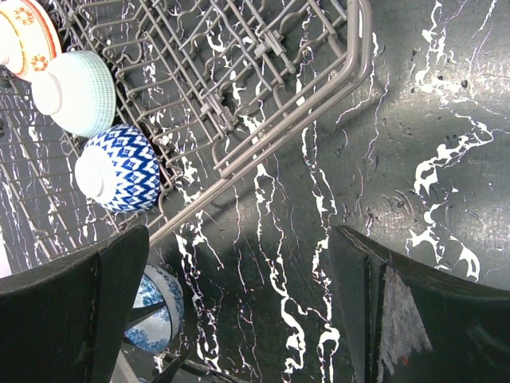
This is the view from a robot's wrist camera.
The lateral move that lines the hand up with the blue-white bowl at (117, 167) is 146 millimetres left.
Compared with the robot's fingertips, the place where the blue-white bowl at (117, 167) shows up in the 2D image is higher.
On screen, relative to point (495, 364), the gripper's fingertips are higher.
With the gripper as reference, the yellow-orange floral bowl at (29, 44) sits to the left.
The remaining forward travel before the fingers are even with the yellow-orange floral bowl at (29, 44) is 326 millimetres.
